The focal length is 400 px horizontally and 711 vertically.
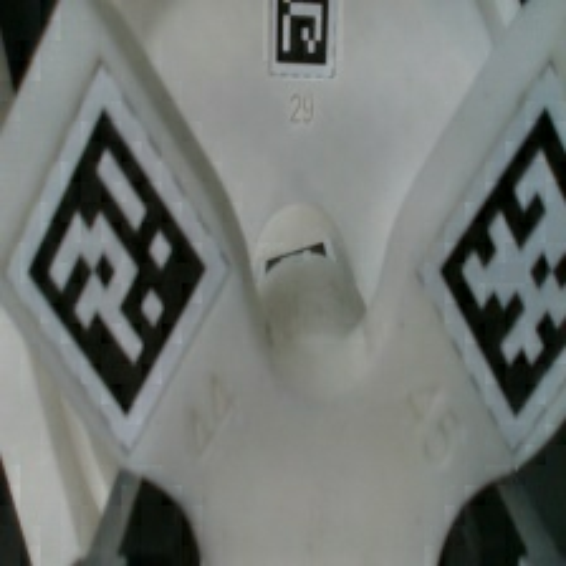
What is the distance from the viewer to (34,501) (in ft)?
0.53

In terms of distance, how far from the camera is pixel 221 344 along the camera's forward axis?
62mm

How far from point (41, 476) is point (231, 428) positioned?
0.13m

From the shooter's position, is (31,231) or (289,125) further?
(289,125)

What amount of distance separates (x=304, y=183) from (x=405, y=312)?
106 mm

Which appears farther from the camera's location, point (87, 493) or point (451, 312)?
point (87, 493)

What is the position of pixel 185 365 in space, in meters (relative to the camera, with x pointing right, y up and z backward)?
(-0.016, -0.008, -0.062)

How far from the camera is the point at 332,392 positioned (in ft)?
0.21

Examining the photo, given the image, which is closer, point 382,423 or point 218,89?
point 382,423

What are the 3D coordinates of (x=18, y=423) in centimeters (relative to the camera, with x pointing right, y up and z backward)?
(-10.4, -3.2, -15.5)

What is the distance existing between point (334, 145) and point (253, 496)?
0.11m

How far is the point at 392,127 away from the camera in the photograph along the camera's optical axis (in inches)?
6.31

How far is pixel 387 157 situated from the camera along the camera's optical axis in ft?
0.53

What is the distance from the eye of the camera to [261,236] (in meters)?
0.16

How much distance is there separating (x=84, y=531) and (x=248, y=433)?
0.451ft

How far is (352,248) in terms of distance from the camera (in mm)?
167

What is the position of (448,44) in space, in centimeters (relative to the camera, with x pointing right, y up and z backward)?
(6.4, 5.3, -16.0)

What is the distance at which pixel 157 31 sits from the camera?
15.3 cm

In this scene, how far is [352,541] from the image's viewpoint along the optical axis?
69 mm
